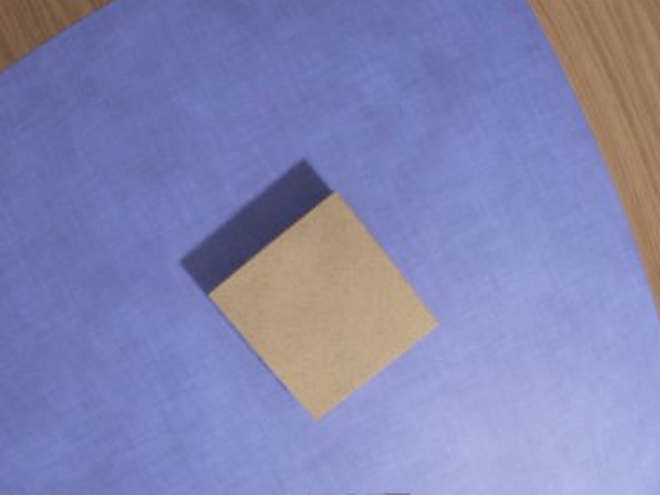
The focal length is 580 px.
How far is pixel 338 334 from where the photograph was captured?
1.257 ft

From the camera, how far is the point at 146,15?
1.262ft

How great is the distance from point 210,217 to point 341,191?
0.305 ft

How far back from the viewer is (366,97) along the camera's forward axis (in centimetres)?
40.2

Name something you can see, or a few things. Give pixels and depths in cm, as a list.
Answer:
- box (323, 305): 38.1 cm

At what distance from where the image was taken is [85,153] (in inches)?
15.26

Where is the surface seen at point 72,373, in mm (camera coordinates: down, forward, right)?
(92, 397, -193)

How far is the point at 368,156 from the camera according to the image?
405 millimetres

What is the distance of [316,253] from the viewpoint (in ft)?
1.241

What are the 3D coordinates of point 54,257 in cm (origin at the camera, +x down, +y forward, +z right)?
(0.4, 39.0, -20.0)

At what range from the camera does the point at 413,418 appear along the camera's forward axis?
0.421m

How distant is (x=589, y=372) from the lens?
0.431 meters
